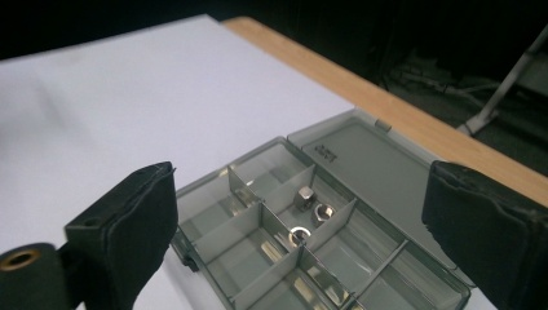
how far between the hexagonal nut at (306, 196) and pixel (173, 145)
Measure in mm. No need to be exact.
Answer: Approx. 165 mm.
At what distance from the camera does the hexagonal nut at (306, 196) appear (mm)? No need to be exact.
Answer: Approx. 262 mm.
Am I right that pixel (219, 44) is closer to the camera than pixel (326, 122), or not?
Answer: No.
